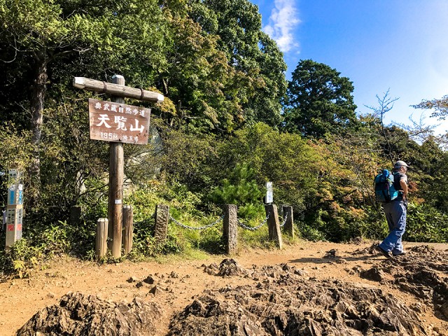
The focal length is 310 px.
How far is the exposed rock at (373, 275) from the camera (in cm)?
459.4
